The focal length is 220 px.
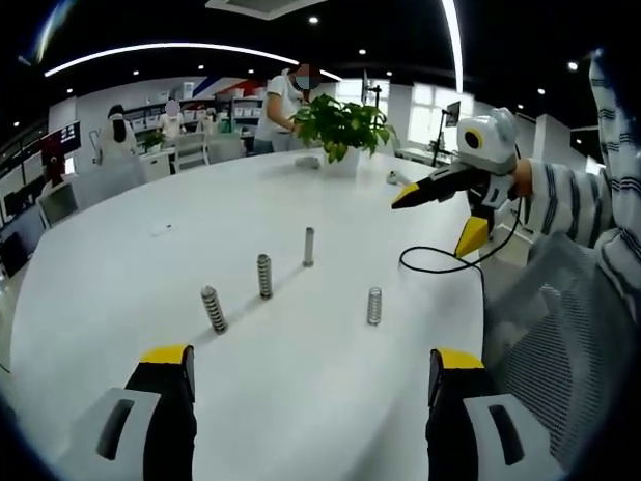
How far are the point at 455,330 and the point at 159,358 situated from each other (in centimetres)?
29.3

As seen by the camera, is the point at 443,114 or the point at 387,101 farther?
the point at 387,101

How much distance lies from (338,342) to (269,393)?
0.290 ft

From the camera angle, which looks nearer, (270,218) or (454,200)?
(270,218)

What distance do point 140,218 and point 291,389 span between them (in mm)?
559

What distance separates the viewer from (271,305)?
24.6cm

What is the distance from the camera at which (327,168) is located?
2.803 feet

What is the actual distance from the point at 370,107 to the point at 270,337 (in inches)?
31.16

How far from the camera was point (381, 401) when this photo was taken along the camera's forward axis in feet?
0.489

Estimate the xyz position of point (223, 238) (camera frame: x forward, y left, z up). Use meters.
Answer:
(0.370, 0.175, 0.004)

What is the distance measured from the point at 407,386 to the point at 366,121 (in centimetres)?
78.8

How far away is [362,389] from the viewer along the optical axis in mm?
161

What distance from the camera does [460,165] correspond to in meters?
0.245

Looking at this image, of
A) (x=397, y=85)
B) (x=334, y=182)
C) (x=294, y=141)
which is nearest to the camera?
(x=334, y=182)

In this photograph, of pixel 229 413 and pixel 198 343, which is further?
pixel 198 343

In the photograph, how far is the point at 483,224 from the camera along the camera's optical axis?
0.173m

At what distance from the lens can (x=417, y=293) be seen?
280 mm

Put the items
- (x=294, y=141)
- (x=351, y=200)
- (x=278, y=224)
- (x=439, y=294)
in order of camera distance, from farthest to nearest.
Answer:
(x=294, y=141)
(x=351, y=200)
(x=278, y=224)
(x=439, y=294)

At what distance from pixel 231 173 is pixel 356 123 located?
0.530 m

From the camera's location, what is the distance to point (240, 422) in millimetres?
122

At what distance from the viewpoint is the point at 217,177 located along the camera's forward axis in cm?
76.5

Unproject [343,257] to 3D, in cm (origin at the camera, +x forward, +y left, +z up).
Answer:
(34.6, -3.7, -2.7)

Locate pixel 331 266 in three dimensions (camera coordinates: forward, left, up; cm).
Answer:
(32.2, -1.6, -3.9)
